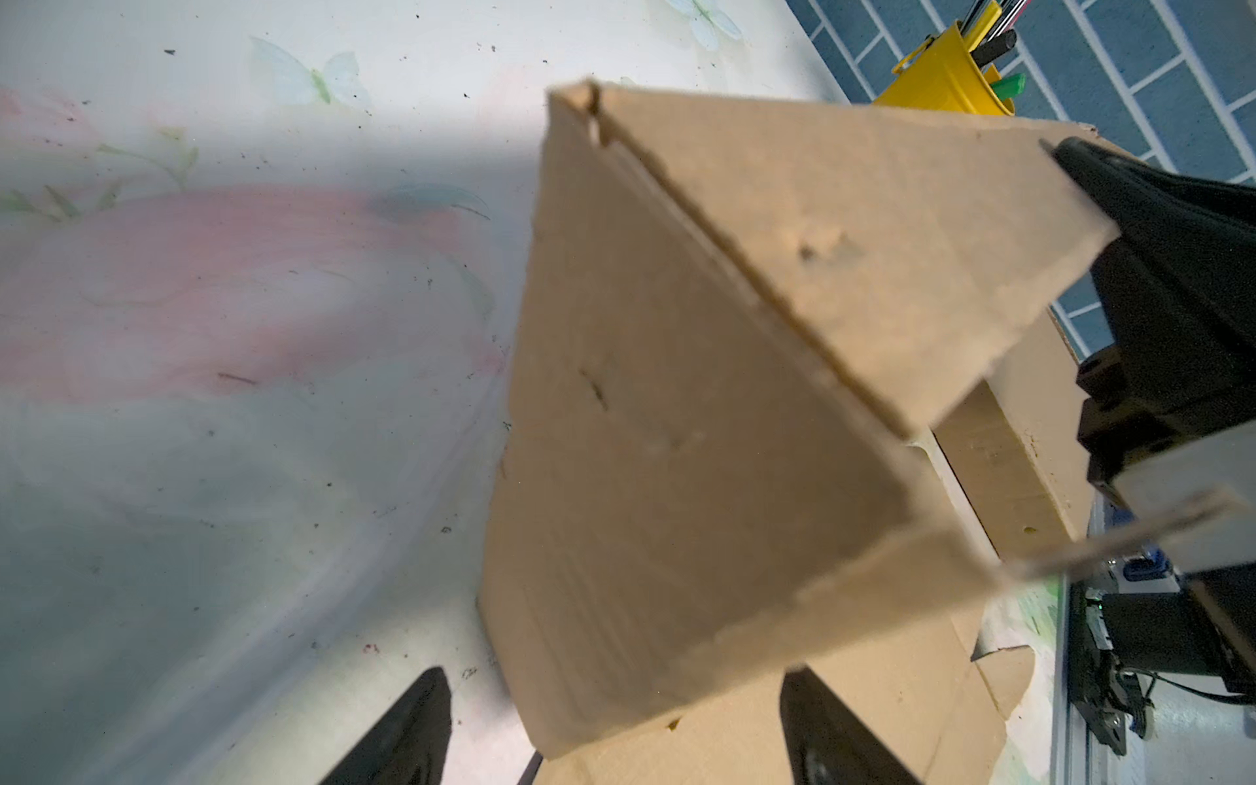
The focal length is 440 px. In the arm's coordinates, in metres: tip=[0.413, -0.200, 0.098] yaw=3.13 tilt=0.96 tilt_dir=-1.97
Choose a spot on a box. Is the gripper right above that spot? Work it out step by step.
Box: pixel (778, 290)
Spot straight below the gripper: (494, 661)
Gap right in the image ≈ -0.018 m, ignoring height (the point only appears right of the landing spot because of the viewpoint)
Gap up in the image ≈ 0.040 m
Image right, in the arm's axes = (cos(yaw), sin(yaw)) = (cos(3.13), sin(3.13)) = (-1.000, 0.012)
Image up, in the arm's axes = (-sin(yaw), cos(yaw)) = (-0.012, -1.000)
Move = gap right · image right + gap up · image up = -0.018 · (-1.000, 0.012) + 0.040 · (-0.012, -1.000) = (0.018, -0.040) m
New position = tip + move = (0.413, -0.200) + (0.018, -0.040) = (0.431, -0.240) m
Distance to move = √(0.018² + (-0.040)²) = 0.044 m
Lined up (within 0.02 m)? 0.044 ≥ 0.02, so no
